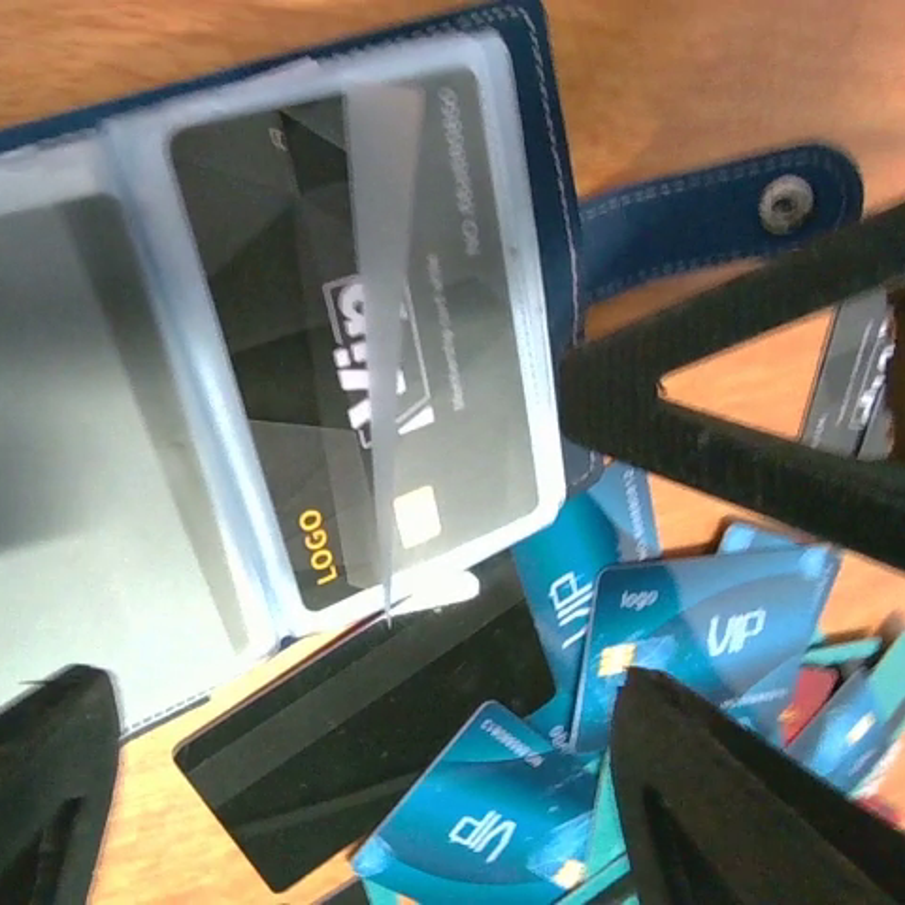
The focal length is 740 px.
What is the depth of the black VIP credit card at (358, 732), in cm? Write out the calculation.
Real size ~ 8.4 cm
Opposite edges: (222, 822), (531, 619)
Size in the image = sqrt((531 - 222)**2 + (822 - 619)**2) = 370 px
Distance from the camera = focal length * real size / size in the image = 740 * 8.4 / 370 = 16.8 cm
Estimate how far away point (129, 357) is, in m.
0.11
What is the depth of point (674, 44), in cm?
15.1
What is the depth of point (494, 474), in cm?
14.7
